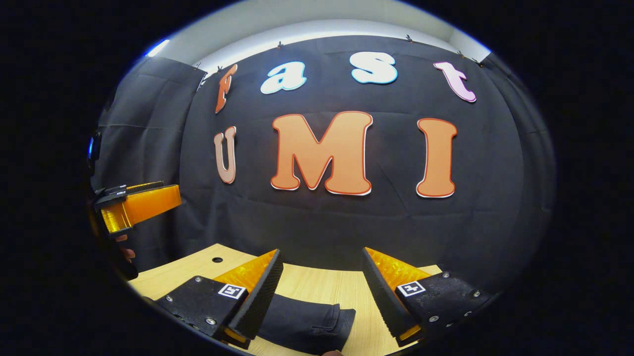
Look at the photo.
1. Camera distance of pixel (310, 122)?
The camera is 0.524 metres from pixel (310, 122).
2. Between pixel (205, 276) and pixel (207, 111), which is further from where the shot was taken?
pixel (207, 111)
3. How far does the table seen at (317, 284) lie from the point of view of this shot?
Close to 0.469 metres.
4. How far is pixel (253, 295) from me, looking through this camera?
It's 0.066 metres away.
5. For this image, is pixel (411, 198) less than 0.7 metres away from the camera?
Yes.
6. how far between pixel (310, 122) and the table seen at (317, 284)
They're about 0.666 metres apart.
